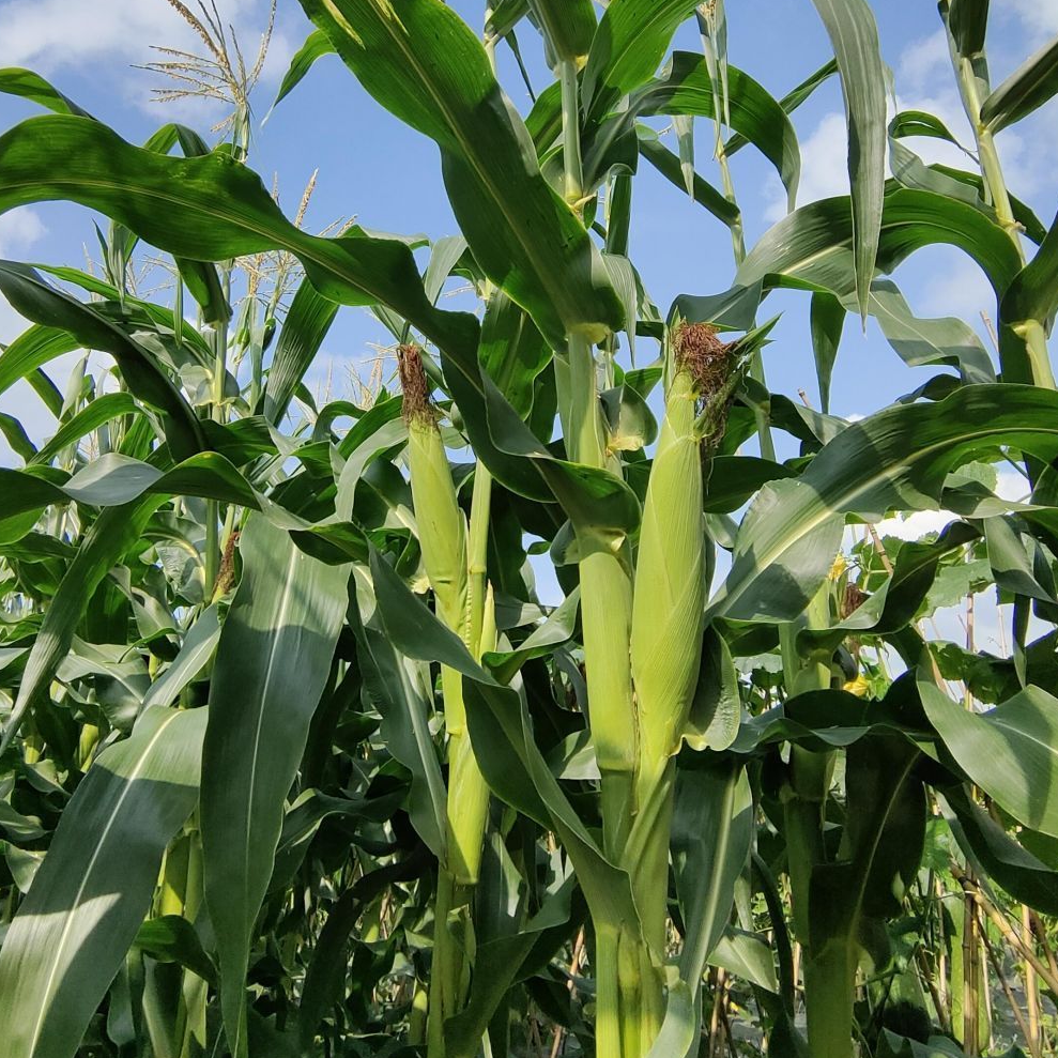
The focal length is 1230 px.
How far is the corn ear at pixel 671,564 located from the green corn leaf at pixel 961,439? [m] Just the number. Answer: 0.21
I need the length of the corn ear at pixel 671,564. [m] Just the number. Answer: 0.27
